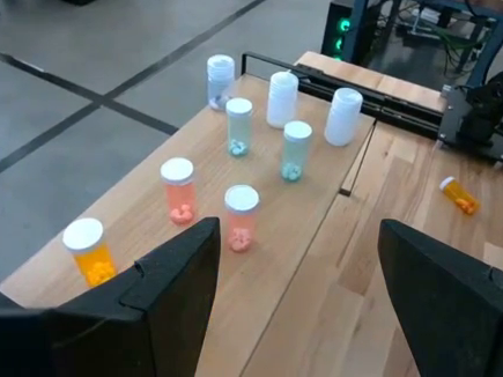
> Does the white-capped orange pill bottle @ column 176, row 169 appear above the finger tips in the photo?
Yes.
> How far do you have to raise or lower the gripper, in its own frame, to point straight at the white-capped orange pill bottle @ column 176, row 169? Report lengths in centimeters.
You'd move 4.9cm down.
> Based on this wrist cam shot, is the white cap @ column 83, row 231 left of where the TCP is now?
Yes
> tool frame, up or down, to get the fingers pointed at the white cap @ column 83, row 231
Move the gripper down.
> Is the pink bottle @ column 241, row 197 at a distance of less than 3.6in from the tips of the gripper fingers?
No
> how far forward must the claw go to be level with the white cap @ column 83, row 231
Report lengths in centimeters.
Roughly 13.3cm.
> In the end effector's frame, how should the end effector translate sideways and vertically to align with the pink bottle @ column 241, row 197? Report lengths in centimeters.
Go 3.6cm left and 6.4cm down.
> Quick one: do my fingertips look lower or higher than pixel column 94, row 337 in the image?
The fingertips are higher in the image.
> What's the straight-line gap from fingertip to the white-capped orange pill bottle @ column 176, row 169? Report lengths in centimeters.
Distance is 22.2cm.
